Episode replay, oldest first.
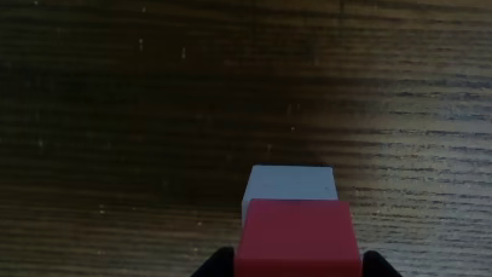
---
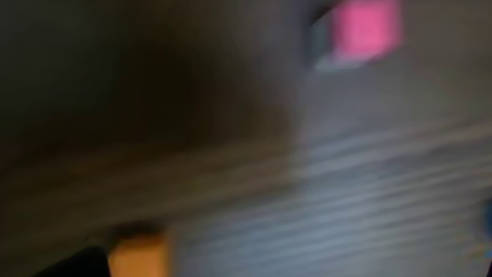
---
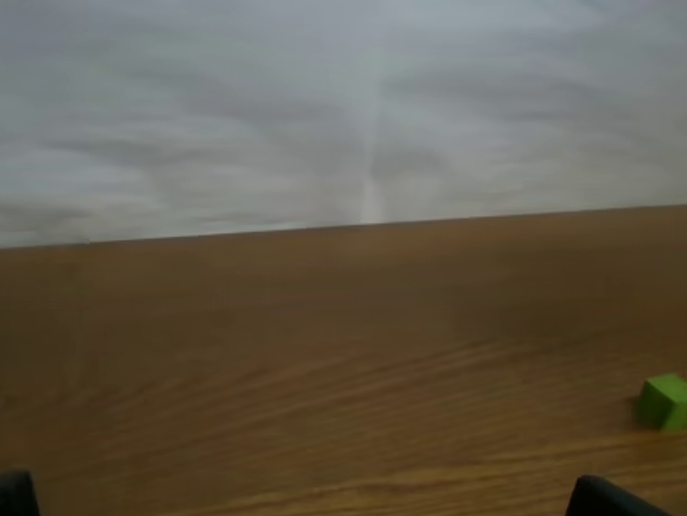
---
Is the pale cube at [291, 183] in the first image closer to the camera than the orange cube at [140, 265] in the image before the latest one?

Yes

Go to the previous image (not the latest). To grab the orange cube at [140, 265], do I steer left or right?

Left

